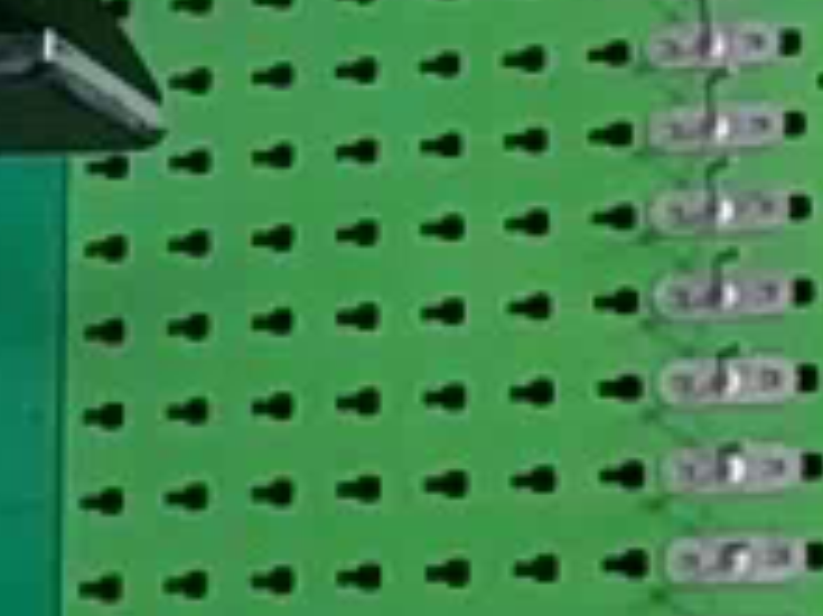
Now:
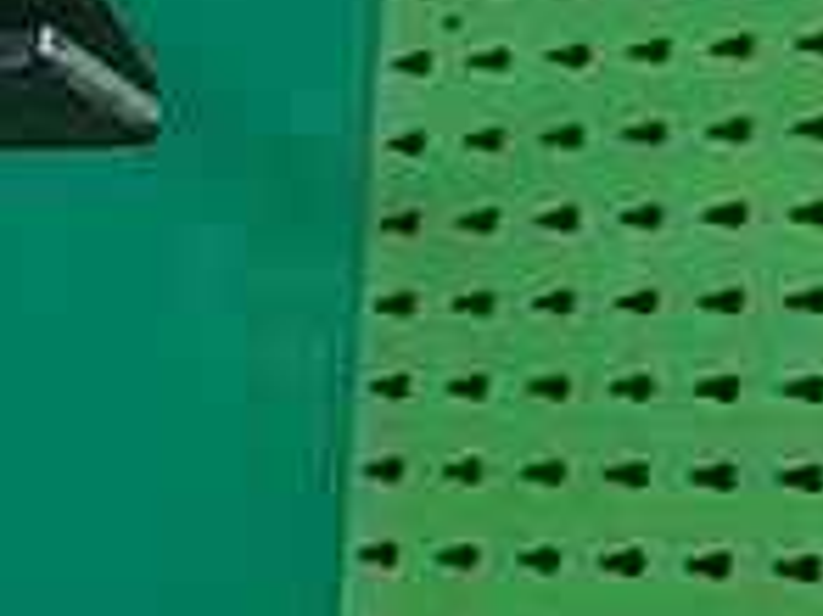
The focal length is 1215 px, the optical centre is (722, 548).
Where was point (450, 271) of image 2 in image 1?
[161, 379]
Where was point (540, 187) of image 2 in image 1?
[252, 290]
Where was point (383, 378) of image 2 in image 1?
[94, 492]
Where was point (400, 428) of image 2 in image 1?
[116, 543]
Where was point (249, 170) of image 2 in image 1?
out of view
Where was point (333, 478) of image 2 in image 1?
[44, 601]
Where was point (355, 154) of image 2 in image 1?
[49, 262]
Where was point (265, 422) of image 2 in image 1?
out of view
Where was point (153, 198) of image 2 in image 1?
out of view
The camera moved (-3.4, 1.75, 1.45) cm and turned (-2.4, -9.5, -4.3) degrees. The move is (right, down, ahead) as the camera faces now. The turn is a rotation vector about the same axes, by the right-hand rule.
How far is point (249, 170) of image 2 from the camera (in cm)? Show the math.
Same point in image 1: out of view, so can't triangulate
Depth ≈ 62.6 cm
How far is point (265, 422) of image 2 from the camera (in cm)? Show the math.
Same point in image 1: out of view, so can't triangulate
Depth ≈ 64.9 cm
